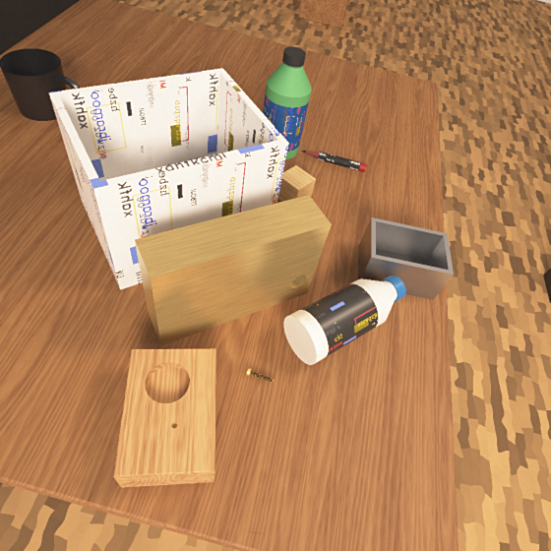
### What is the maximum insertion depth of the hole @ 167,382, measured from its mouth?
Approx. 0.4 inches.

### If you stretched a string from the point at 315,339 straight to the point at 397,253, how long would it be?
Approx. 8.6 inches.

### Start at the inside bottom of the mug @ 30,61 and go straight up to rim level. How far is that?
Approx. 2.7 inches.

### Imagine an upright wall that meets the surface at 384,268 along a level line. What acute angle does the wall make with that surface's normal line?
Approx. 90 deg.

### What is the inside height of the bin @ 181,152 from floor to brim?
Approx. 5.6 inches.

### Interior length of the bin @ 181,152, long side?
Approx. 7.2 inches.

